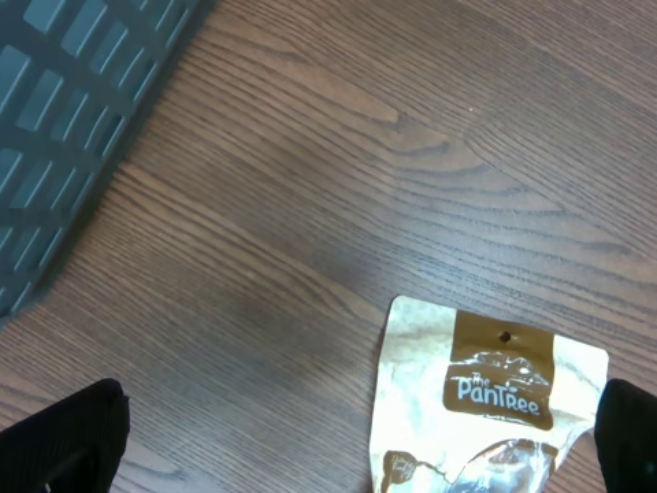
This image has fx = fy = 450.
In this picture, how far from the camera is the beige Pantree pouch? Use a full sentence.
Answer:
In camera coordinates, the beige Pantree pouch has a depth of 28.2 centimeters.
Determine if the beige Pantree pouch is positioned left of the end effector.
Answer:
no
